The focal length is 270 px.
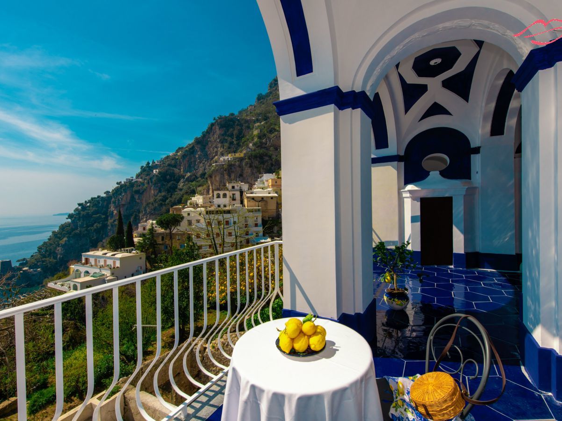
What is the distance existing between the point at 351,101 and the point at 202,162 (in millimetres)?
80511

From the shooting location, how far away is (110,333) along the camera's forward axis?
14.8m

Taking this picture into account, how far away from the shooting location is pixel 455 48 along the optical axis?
5.02 m

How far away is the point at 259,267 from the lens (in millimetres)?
6114

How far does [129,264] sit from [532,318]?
42.6 m

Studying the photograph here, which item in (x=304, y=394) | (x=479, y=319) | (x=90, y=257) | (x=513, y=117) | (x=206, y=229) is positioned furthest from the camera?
(x=90, y=257)

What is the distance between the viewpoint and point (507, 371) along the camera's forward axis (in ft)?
7.93

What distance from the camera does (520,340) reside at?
9.19ft

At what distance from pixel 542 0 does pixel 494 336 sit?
3.14 metres

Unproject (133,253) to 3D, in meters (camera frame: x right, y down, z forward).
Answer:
(-21.01, 6.14, 38.28)

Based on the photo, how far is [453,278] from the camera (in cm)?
539

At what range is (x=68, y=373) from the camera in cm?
1116

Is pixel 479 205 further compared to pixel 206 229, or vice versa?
pixel 206 229

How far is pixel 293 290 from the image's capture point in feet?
9.79

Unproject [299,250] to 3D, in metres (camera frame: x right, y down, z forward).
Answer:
(0.19, 0.43, 2.96)

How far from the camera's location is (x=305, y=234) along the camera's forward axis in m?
2.91

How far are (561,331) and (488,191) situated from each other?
463 cm

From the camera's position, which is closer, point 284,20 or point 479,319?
point 284,20

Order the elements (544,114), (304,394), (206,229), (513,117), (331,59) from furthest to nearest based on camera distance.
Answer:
(206,229) → (513,117) → (331,59) → (544,114) → (304,394)

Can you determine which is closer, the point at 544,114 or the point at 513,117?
the point at 544,114

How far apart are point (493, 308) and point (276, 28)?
4522 millimetres

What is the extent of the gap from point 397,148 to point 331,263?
199 inches

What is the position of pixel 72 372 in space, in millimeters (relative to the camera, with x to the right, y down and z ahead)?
(-8693, 6729, 11157)
